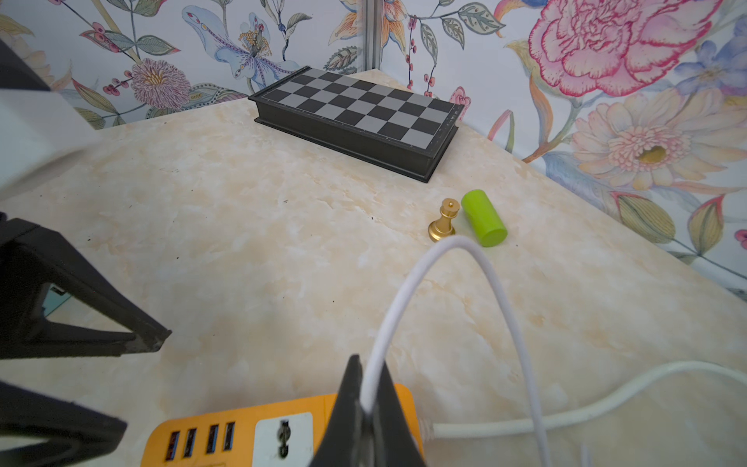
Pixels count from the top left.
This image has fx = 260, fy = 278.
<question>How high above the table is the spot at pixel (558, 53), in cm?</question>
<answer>12.3 cm</answer>
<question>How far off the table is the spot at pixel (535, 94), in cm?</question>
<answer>7.3 cm</answer>
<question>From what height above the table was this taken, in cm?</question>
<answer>22.4 cm</answer>
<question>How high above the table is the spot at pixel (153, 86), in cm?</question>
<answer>2.5 cm</answer>
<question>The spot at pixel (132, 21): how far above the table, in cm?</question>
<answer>11.6 cm</answer>
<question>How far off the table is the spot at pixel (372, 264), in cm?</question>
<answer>0.0 cm</answer>
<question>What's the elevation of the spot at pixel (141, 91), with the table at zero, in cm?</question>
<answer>2.0 cm</answer>
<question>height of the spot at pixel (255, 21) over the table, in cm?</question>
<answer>9.9 cm</answer>
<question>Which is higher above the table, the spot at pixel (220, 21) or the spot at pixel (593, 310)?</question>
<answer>the spot at pixel (220, 21)</answer>
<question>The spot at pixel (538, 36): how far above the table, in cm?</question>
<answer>13.3 cm</answer>
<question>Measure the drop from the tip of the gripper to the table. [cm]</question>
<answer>12.0 cm</answer>
